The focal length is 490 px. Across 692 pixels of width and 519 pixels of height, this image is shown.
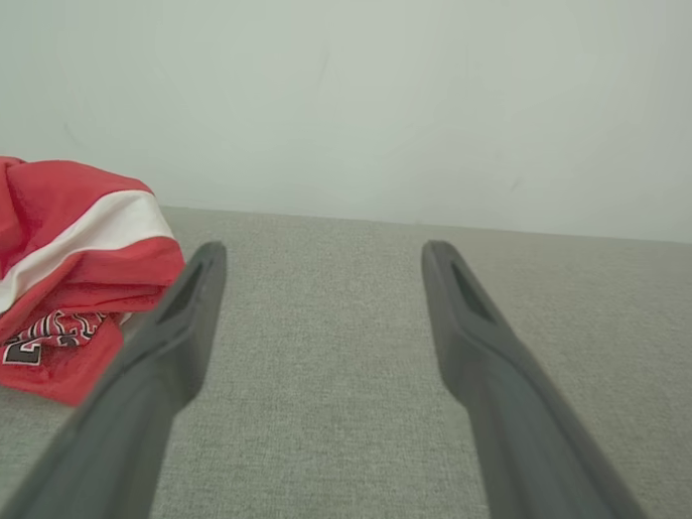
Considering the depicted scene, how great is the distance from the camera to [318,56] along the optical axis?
0.578 metres

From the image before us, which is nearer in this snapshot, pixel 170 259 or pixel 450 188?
pixel 170 259

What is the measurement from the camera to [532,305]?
0.363m

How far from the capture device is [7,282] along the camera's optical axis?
0.803ft

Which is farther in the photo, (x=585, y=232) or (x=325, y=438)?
(x=585, y=232)

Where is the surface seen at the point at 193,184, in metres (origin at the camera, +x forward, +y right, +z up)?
(0.641, -0.204, 0.100)

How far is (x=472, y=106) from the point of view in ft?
2.007

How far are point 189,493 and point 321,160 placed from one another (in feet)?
1.581

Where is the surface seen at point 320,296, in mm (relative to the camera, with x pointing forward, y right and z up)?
(348, -18, -27)

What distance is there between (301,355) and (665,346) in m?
0.247

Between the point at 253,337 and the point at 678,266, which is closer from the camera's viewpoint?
the point at 253,337

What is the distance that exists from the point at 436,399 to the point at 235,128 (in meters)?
0.459

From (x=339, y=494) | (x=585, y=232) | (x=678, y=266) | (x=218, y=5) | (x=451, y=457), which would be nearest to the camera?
(x=339, y=494)

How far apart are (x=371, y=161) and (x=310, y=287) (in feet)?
1.062

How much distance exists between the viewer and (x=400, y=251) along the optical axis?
427 mm

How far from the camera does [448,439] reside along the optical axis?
0.252 meters

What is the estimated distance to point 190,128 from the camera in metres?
0.608

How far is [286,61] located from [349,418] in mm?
462

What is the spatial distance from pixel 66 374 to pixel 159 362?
215 millimetres

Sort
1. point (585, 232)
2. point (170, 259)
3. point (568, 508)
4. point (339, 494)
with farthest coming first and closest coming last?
point (585, 232) > point (170, 259) > point (339, 494) > point (568, 508)

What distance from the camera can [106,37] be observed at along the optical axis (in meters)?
0.556

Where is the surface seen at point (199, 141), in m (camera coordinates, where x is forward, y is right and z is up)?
(0.616, -0.189, 0.153)

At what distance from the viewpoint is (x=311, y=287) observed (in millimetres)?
357
